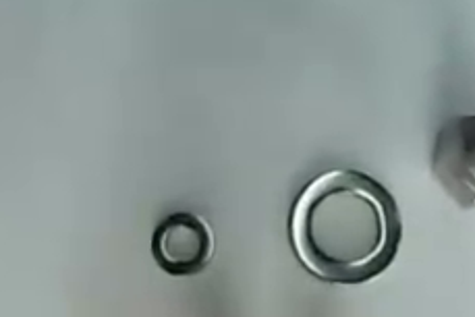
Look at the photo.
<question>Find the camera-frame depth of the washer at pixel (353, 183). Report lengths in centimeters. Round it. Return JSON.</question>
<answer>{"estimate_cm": 13}</answer>
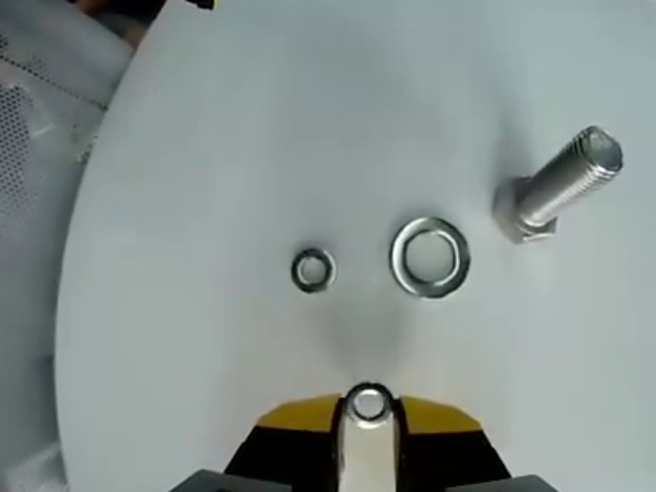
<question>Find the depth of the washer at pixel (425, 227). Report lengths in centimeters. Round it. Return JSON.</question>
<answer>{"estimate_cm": 14}</answer>
